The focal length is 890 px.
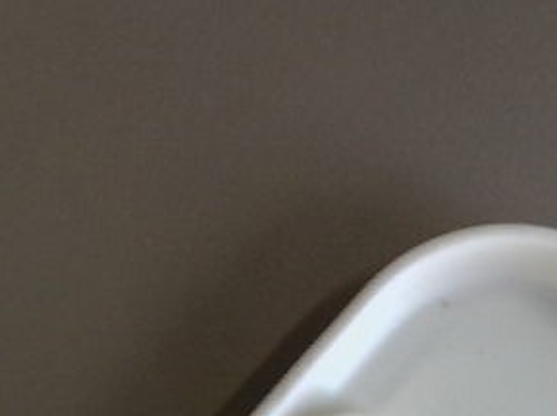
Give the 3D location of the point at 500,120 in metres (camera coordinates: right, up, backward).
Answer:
(0.042, 0.017, -0.171)

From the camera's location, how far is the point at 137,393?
15.6cm

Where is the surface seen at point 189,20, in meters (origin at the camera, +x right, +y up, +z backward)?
(-0.016, 0.034, -0.170)

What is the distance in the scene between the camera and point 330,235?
16.4 cm

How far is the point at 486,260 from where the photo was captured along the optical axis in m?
0.154

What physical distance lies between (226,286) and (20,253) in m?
0.037

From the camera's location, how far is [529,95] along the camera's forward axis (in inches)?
6.78

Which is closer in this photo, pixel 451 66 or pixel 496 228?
pixel 496 228

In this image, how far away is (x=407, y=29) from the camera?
17.3cm

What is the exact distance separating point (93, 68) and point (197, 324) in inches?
1.98

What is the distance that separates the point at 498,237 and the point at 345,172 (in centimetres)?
3.1

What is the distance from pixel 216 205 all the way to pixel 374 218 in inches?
1.15

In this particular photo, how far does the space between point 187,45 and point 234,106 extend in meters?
0.014

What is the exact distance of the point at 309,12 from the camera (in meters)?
0.172

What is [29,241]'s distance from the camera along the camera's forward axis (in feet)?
0.526

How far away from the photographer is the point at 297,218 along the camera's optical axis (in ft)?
0.539

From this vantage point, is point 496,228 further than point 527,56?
No

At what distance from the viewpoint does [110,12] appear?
0.557ft

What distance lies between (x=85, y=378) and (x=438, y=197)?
0.072 meters

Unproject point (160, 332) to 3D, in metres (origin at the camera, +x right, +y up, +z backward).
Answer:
(-0.021, -0.022, -0.158)
